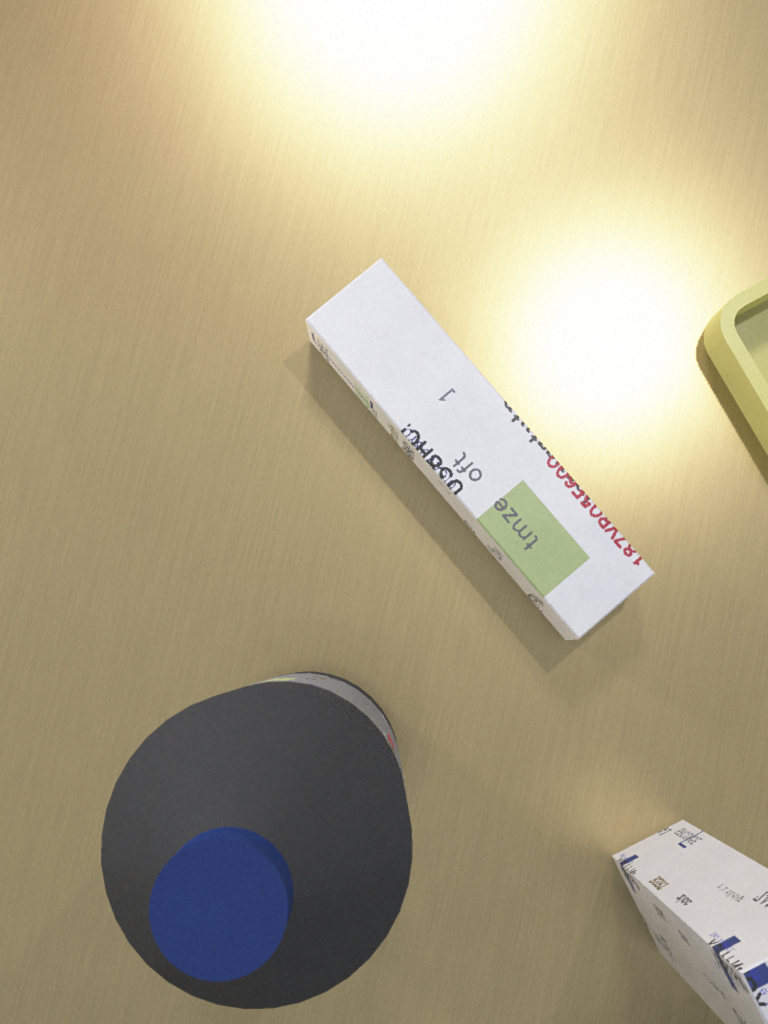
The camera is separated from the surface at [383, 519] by 575 millimeters.
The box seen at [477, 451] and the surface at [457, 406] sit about 23 millimeters from each other.
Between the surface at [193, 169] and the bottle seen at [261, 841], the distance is 419 millimeters.
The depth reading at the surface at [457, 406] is 541 millimeters.
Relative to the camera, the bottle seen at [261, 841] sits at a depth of 264 millimeters.
